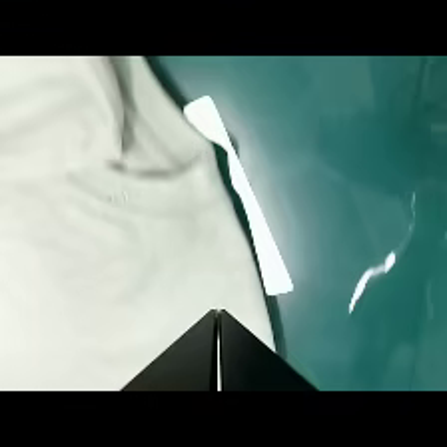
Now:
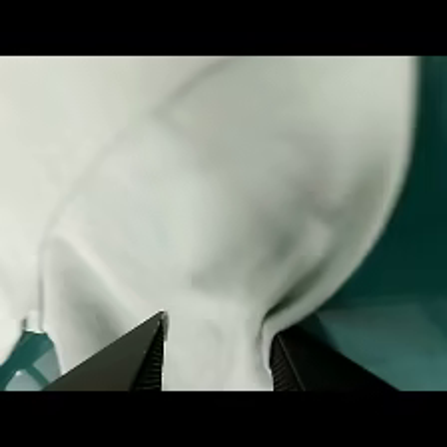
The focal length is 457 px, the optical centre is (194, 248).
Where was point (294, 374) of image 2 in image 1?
on the gripper
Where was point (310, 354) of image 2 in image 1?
on the gripper
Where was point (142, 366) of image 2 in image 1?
on the gripper
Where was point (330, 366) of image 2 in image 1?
on the gripper
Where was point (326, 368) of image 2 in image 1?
on the gripper
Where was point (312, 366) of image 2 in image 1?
on the gripper
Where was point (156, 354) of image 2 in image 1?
on the gripper
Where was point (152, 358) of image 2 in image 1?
on the gripper
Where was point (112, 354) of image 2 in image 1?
on the gripper
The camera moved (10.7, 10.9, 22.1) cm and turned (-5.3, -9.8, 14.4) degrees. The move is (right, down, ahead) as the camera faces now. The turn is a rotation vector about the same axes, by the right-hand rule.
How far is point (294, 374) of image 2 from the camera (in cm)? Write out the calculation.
Same point in image 1: it moves with the camera, so can't triangulate
Estimated depth: about 15.0 cm
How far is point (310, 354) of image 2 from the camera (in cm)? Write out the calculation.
Same point in image 1: it moves with the camera, so can't triangulate
Estimated depth: about 14.9 cm
